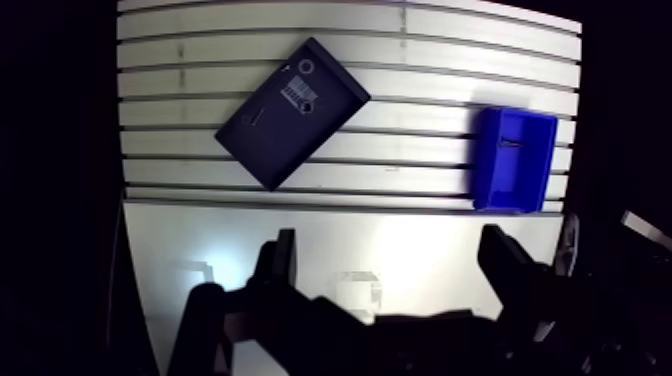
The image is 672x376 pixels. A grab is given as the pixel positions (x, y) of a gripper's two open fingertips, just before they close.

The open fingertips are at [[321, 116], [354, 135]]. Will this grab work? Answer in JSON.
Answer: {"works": true}

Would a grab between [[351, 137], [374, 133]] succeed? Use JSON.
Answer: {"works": false, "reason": "misses"}

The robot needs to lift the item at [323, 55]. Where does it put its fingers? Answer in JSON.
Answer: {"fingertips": [[331, 78], [354, 70]]}

